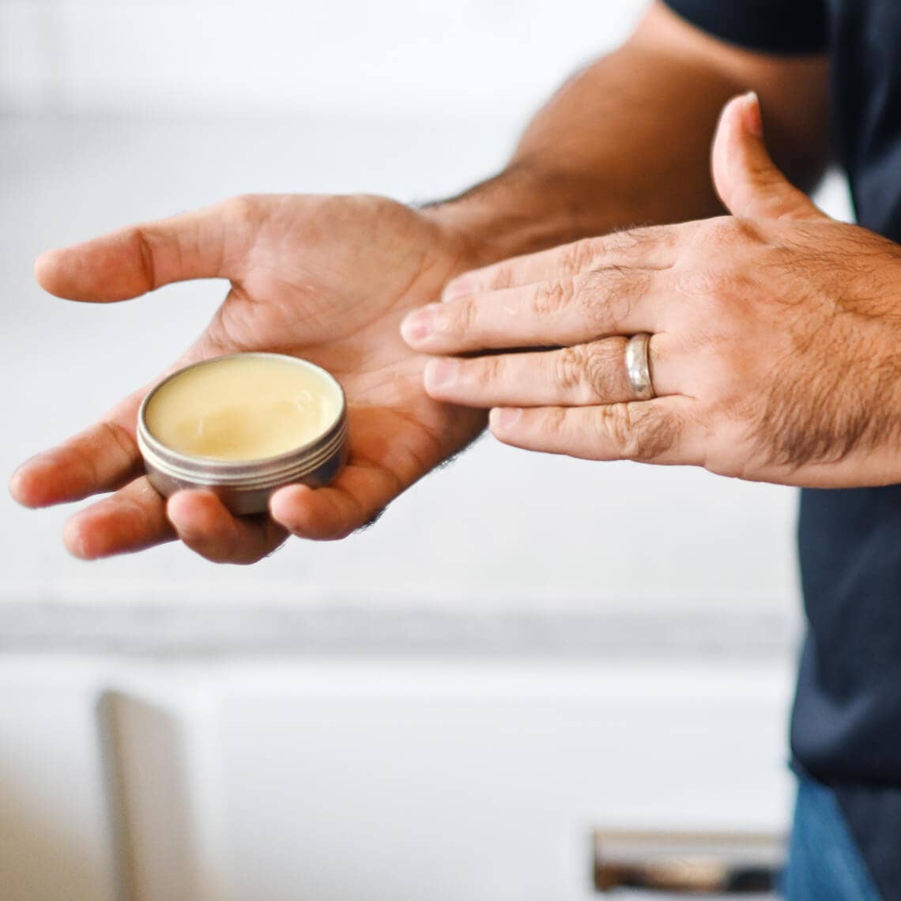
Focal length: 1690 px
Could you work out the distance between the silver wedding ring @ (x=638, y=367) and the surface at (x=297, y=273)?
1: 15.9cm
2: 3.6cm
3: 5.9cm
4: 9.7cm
1
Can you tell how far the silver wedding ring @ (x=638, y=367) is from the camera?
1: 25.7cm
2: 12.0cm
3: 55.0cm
3
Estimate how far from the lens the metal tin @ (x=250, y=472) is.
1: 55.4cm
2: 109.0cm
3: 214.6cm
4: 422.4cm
1
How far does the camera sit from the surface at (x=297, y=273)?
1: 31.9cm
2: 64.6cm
2
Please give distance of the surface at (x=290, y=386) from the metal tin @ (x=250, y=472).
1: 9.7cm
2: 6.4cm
2
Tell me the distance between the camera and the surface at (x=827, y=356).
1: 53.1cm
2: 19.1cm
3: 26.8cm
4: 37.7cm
1
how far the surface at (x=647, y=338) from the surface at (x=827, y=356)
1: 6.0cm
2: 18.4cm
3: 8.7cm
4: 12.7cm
1
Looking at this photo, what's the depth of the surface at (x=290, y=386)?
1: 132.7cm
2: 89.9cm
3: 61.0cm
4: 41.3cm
3
